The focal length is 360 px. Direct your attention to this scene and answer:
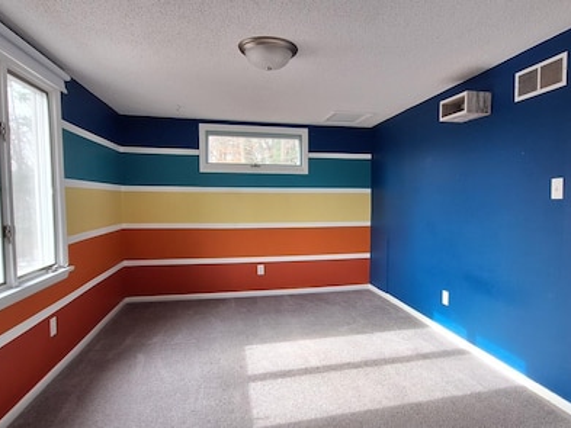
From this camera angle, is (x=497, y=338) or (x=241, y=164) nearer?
(x=497, y=338)

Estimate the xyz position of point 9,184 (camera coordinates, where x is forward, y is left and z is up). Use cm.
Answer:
(211, 149, 16)

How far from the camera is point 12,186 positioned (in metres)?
2.15

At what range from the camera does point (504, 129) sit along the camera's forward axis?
2.37 metres

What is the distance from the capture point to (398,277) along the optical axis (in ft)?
13.1

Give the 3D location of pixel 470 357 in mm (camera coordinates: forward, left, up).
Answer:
(2649, -1416, -1097)

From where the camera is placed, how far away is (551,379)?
79.3 inches

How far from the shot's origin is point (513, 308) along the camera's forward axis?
2.31 metres

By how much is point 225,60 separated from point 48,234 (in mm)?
1679

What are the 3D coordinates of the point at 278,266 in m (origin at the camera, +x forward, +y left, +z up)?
(4.56, 0.07, -0.65)

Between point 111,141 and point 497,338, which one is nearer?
point 497,338

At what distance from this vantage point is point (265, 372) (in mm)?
2535

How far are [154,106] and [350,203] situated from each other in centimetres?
254

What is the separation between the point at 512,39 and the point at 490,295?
5.64 ft

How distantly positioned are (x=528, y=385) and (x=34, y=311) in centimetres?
308

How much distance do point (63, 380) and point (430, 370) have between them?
8.12 ft

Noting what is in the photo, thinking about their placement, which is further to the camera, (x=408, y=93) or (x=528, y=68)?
(x=408, y=93)

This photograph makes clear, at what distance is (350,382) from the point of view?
2348 mm

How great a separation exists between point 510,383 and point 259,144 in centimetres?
346

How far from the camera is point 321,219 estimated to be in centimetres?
462

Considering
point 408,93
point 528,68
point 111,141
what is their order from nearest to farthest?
point 528,68 → point 408,93 → point 111,141

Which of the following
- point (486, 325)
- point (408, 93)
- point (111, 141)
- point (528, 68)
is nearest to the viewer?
point (528, 68)

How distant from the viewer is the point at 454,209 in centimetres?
298
